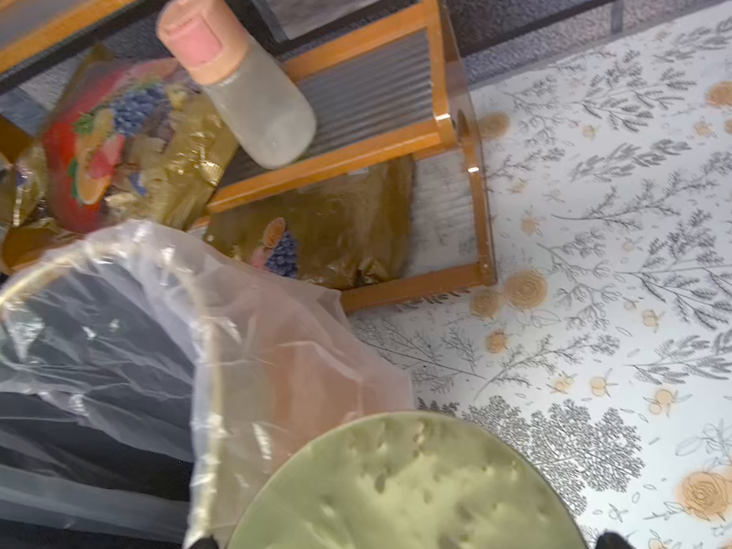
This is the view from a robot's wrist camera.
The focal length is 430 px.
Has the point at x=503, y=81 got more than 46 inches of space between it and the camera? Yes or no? no
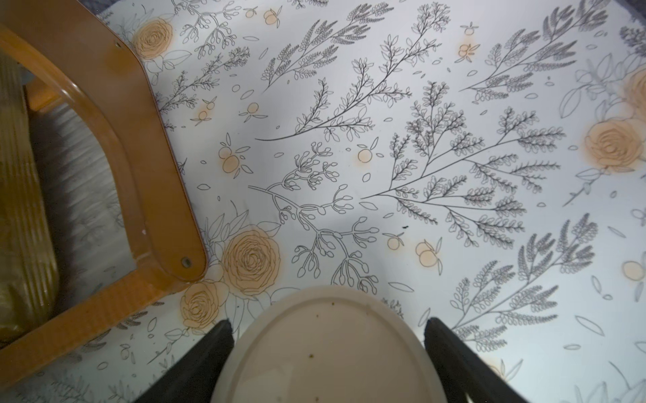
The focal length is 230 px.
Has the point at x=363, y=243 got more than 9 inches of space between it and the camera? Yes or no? no
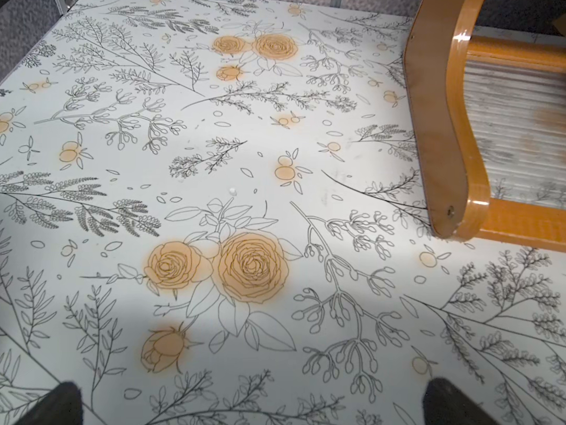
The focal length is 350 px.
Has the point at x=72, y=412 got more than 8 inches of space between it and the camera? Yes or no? no
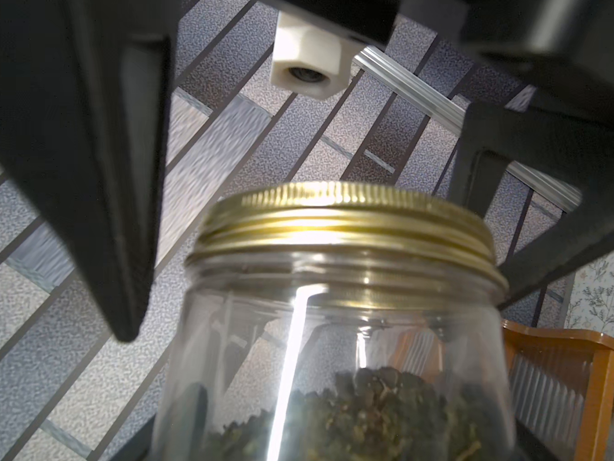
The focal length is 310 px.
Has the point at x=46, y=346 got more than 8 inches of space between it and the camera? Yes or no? yes
